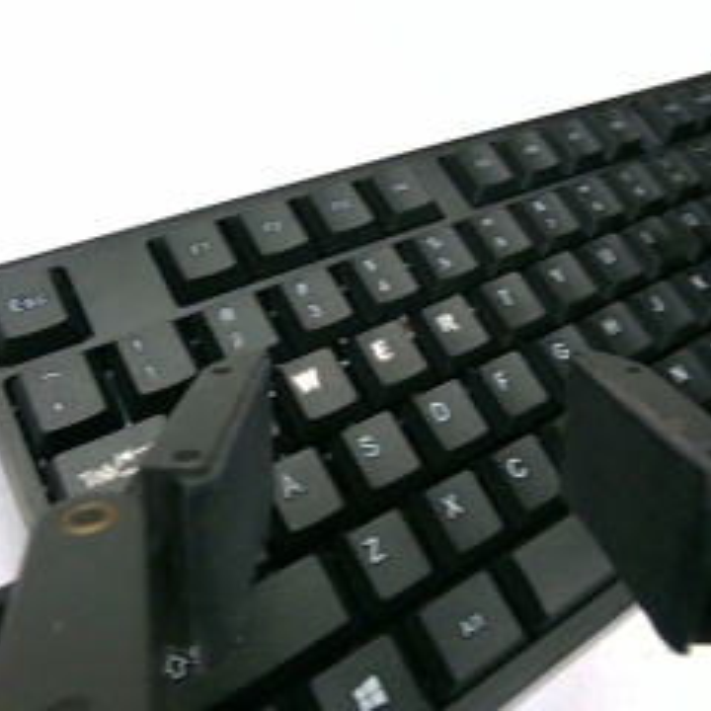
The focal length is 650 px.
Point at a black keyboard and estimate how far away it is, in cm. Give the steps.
Position in the image: (653, 229)
Edges: (449, 142), (583, 640)
Span in the image = √((583 − 449)² + (640 − 142)²) = 516 px
True span ≈ 13.5 cm
Depth = focal length × true span ÷ span in the image = 650 × 13.5 ÷ 516 = 17.0 cm
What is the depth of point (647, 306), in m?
0.174
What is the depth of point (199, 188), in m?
0.185
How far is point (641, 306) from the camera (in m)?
0.175
